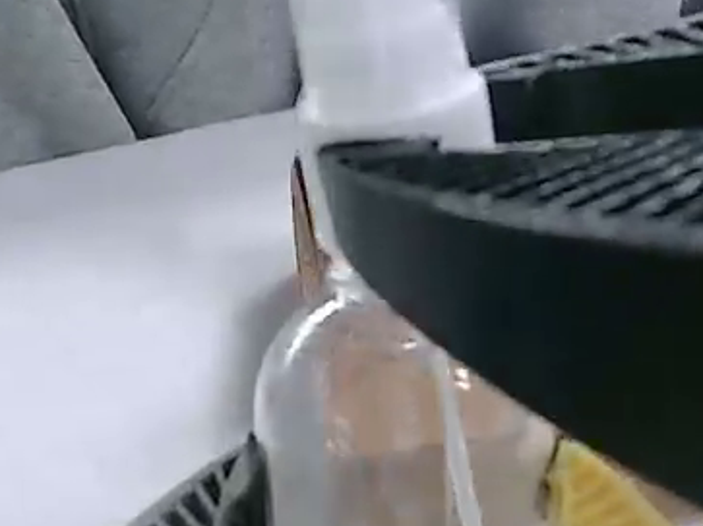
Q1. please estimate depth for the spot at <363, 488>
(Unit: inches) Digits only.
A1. 4.6

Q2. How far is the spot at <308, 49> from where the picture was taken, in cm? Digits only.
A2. 10.3

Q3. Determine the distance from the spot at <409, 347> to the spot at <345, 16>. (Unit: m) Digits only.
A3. 0.042

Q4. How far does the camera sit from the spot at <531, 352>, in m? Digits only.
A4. 0.074

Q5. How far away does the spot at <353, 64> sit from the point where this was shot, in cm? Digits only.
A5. 9.9

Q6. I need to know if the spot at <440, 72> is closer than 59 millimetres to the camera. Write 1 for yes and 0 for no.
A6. 0

